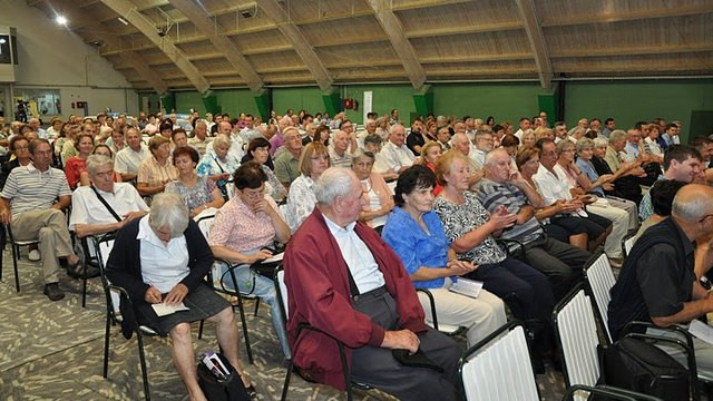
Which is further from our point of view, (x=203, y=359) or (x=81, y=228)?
(x=81, y=228)

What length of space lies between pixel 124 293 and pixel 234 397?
78 centimetres

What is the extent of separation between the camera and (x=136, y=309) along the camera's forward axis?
2.89 meters

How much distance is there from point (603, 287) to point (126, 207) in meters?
3.53

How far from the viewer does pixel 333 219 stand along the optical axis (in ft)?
8.43

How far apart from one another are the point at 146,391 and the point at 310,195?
1876 millimetres

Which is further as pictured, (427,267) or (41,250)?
(41,250)

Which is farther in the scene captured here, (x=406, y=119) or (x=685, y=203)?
(x=406, y=119)

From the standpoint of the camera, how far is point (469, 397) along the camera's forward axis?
5.49 ft

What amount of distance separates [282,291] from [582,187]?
4338mm

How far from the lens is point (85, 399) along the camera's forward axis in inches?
116

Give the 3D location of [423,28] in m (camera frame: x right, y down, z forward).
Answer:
(1.80, -4.60, 14.50)

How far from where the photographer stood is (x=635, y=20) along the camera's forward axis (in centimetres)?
1155

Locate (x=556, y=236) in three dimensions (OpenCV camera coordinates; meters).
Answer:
(1.75, 0.32, 4.75)

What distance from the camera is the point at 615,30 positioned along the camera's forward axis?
1199 centimetres

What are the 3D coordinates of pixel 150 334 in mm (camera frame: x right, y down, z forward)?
(-1061, 693, 2797)

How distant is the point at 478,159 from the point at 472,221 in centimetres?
370

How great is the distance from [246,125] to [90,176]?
8.96 metres

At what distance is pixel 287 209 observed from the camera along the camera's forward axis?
4266 mm

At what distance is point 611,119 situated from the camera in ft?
42.3

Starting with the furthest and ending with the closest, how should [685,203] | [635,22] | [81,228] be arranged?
[635,22] → [81,228] → [685,203]

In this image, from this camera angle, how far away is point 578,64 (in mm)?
13391

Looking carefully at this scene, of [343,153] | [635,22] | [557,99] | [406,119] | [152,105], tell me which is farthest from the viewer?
[152,105]
